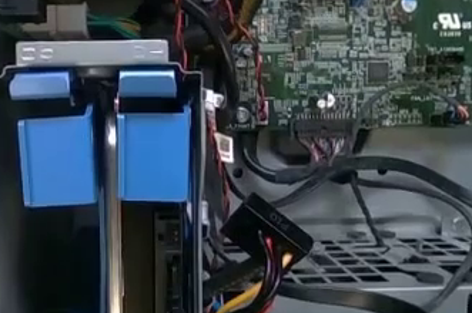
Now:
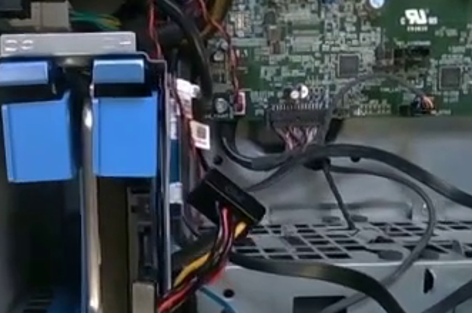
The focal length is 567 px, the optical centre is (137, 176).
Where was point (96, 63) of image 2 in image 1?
[122, 74]
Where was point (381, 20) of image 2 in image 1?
[412, 25]
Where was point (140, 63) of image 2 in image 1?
[171, 74]
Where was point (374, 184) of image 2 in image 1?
[402, 197]
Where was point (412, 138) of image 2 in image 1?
[444, 150]
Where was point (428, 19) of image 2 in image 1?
[462, 23]
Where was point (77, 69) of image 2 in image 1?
[98, 79]
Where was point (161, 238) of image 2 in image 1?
[189, 266]
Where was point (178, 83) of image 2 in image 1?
[202, 92]
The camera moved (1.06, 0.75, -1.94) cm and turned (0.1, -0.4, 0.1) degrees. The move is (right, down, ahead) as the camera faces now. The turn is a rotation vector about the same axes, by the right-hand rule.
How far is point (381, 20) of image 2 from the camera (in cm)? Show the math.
In image 1: (412, 25)
Lens distortion: small
Corrected for the turn = (412, 25) rotated by (-0.1, 0.4, -0.1) degrees = (417, 25)
Parallax in x = 417 - 381 = 36 px
Pixels from centre = 417 - 137 = 280 px
Depth = (focal length · move right - pixels from centre · move ahead) / parallax = (567 · 1.06 - 280 · (-1.94)) / 36 = (601.02 - (-543.2)) / 36 = 1144.22 / 36 = 31.8 cm
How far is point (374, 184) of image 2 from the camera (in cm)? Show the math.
In image 1: (402, 197)
Lens distortion: small
Corrected for the turn = (402, 197) rotated by (-0.1, 0.4, -0.1) degrees = (407, 198)
Parallax in x = 407 - 374 = 33 px
Pixels from centre = 407 - 137 = 270 px
Depth = (focal length · move right - pixels from centre · move ahead) / parallax = (567 · 1.06 - 270 · (-1.94)) / 33 = (601.02 - (-523.8)) / 33 = 1124.82 / 33 = 34.1 cm
